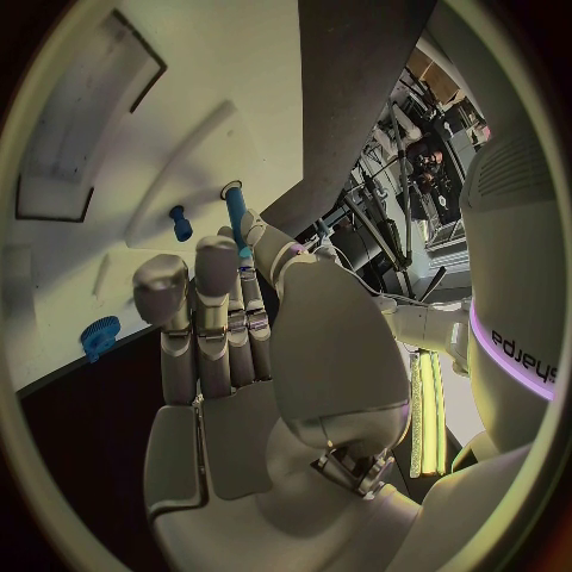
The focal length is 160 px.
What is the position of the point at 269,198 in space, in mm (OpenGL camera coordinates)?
(-17, 99, -213)

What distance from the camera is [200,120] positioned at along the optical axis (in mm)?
65

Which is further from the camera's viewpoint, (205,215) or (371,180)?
(371,180)

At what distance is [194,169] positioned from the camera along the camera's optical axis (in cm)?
8.8

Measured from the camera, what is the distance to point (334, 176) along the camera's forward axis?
0.307 meters

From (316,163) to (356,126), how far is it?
0.253ft

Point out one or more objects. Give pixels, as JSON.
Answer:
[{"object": "slim blue peg", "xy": [238, 217]}]

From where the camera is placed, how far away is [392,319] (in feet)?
1.252

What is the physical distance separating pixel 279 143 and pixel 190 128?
8.7cm

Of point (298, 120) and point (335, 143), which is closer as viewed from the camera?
point (298, 120)

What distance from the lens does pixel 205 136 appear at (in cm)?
7.4

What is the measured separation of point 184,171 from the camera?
0.083 meters

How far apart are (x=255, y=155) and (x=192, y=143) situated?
0.062 m

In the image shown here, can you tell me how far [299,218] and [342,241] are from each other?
1140 millimetres

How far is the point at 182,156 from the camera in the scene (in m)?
0.074

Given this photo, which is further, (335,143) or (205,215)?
(335,143)

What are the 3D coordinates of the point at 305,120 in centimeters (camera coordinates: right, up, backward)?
(2.2, 12.4, -11.9)

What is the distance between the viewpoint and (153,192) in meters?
0.077
